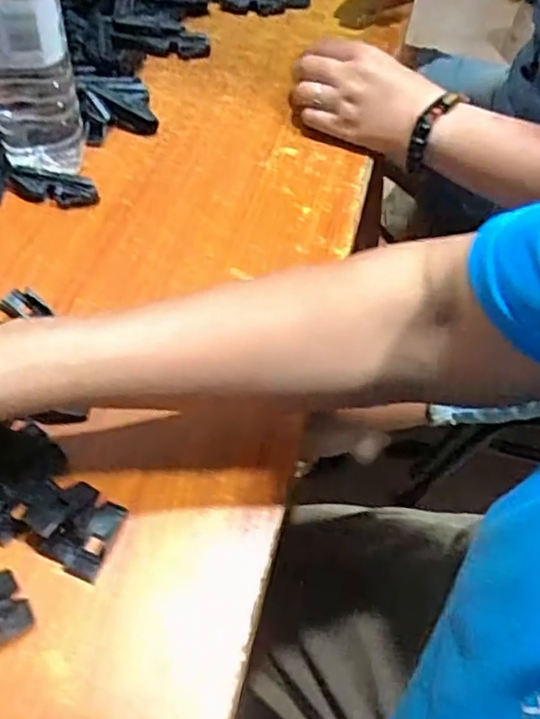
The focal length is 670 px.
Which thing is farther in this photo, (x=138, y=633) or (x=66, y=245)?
(x=66, y=245)

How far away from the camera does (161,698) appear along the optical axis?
1.089 feet

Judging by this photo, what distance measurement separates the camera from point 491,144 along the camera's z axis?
1.713 ft

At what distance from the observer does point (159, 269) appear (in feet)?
1.618

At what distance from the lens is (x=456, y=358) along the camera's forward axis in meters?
0.320

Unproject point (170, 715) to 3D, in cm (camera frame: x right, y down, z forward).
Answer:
(-4.8, 16.9, 32.8)

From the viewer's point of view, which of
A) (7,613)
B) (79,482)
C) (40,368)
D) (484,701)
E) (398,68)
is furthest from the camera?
(398,68)

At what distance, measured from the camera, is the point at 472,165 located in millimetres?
530

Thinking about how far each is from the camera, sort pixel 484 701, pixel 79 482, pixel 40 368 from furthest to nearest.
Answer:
pixel 79 482 > pixel 40 368 > pixel 484 701

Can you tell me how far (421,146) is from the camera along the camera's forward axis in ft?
1.793

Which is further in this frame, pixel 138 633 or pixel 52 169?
pixel 52 169

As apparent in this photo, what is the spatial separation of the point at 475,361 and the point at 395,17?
0.581 m

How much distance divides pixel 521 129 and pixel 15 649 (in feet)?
1.610

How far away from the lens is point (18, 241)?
19.82 inches

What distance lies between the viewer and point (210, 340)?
1.045 feet

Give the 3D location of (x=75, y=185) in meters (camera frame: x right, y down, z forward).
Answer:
(-0.155, -0.139, 0.523)

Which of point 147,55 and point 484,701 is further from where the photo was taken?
point 147,55

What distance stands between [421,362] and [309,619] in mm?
259

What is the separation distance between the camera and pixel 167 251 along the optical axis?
504 mm

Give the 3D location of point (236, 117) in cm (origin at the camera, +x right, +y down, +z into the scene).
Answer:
(-3.1, -22.8, 61.7)

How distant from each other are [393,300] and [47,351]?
0.543 ft

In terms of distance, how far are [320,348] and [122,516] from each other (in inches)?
5.93

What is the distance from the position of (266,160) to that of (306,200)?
62mm
